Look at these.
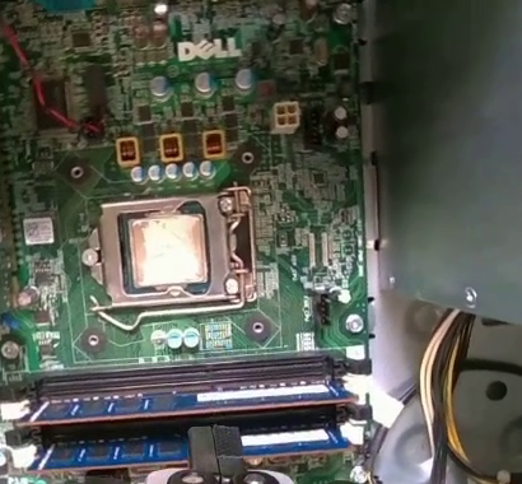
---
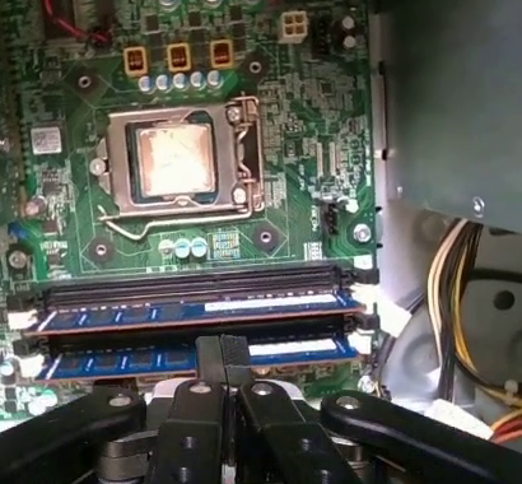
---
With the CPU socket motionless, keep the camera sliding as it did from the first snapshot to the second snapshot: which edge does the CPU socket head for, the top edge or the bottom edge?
the top edge

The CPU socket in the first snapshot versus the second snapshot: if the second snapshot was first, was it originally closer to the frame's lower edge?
no

